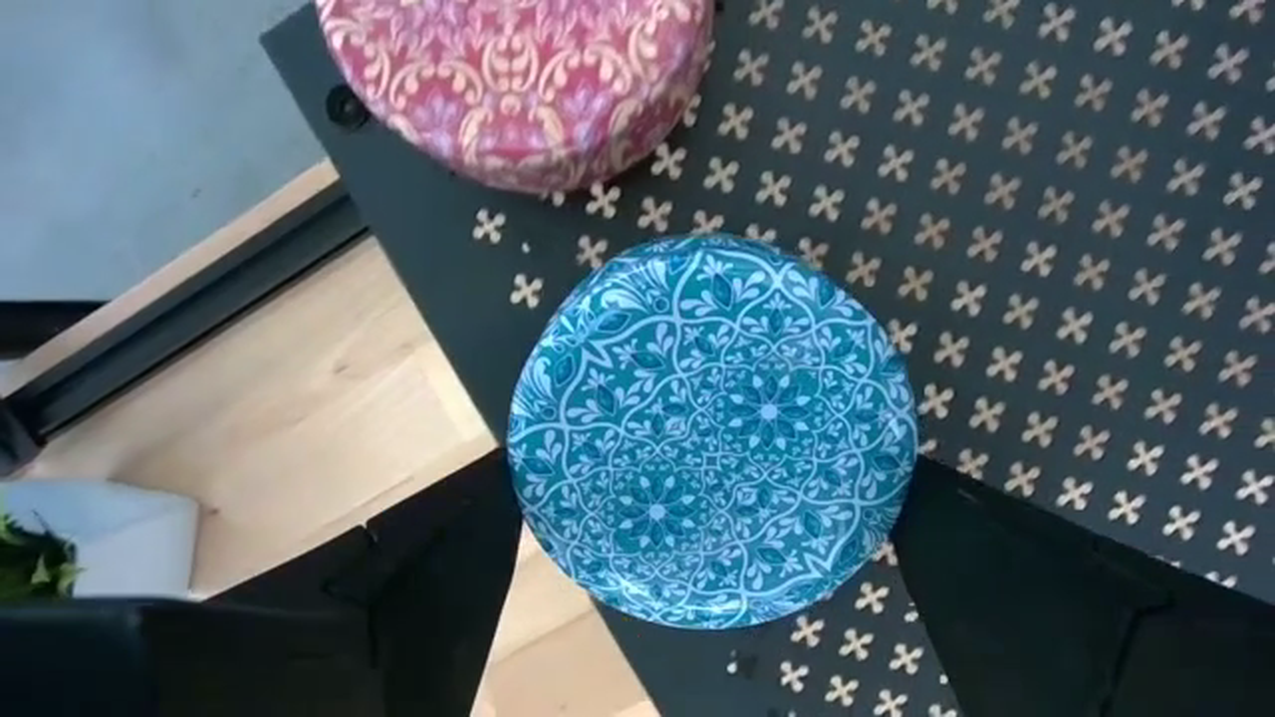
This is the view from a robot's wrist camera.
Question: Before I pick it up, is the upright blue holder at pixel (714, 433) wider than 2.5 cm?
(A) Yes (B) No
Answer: (A)

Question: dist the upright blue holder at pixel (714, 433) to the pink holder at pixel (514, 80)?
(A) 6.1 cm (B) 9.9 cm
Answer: (A)

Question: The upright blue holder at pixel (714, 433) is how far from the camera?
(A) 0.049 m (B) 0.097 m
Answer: (B)

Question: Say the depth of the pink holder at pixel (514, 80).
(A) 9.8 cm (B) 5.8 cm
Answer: (A)

